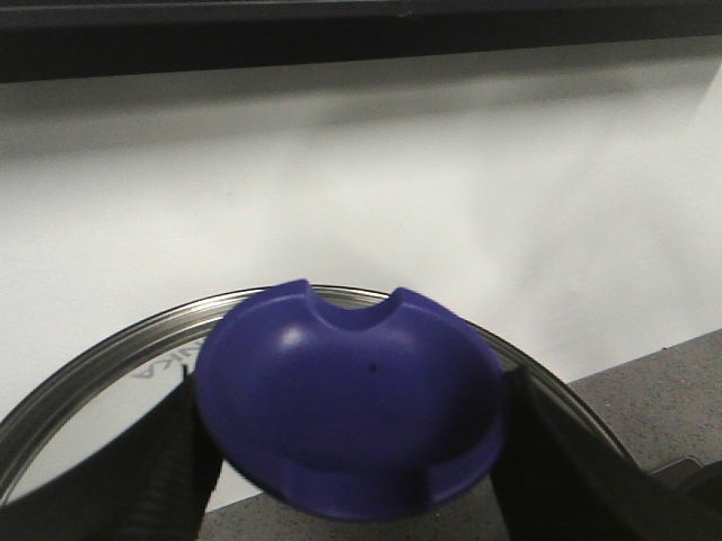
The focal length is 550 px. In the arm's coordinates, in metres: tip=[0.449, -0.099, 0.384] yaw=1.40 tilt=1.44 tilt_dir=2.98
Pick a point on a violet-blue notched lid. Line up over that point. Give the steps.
Violet-blue notched lid: pixel (362, 414)
Where the gripper would land: (359, 406)
Offset right in the picture ~ 0.001 m
Offset up in the picture ~ -0.005 m
Picture right, in the arm's axes = (cos(yaw), sin(yaw)) = (cos(1.40), sin(1.40)) = (0.170, 0.985)
Picture up, in the arm's axes = (-sin(yaw), cos(yaw)) = (-0.985, 0.170)
Move = offset right * picture right + offset up * picture up = 0.001 * (0.170, 0.985) + (-0.005) * (-0.985, 0.170) = (0.005, 0.000) m
Target = tip + move = (0.449, -0.099) + (0.005, 0.000) = (0.454, -0.099) m
Distance to move = sqrt(0.005**2 + 0.000**2) = 0.005 m
Lined up to begin with (within 0.02 m)? 0.005 < 0.02, so yes
